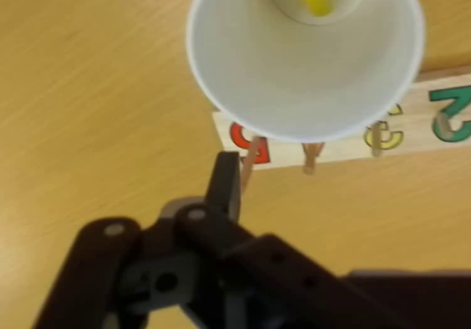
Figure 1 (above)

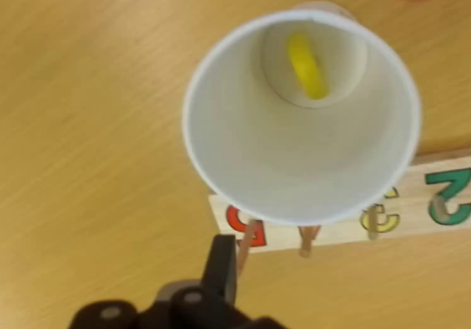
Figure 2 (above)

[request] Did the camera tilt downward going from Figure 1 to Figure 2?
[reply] no
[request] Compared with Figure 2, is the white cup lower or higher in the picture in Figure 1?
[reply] higher
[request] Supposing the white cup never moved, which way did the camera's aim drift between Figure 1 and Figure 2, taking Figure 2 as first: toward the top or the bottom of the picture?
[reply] the bottom
